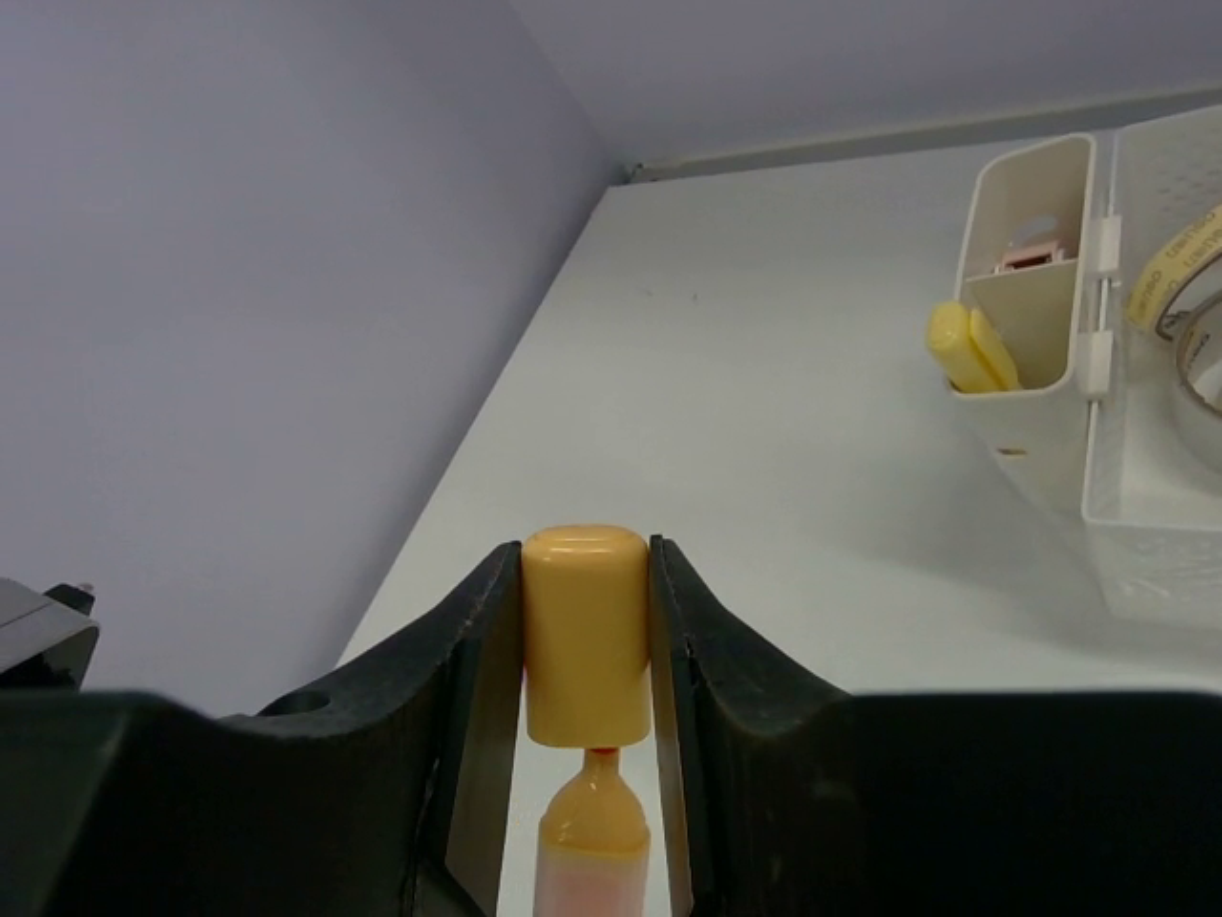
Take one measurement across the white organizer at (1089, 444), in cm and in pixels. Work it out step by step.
True span ≈ 16.6 cm
Edge pixels: (1086, 136), (1086, 551)
Span in the image = 551 - 136 = 415 px
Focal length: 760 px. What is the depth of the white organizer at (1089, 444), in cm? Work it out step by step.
Depth = focal length * true span / span in the image = 760 * 16.6 / 415 = 30.4 cm
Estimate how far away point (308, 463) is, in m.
0.605
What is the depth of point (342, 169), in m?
0.584
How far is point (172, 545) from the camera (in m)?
0.542
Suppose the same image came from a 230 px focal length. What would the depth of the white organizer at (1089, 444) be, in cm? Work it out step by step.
Depth = focal length * true span / span in the image = 230 * 16.6 / 415 = 9.2 cm
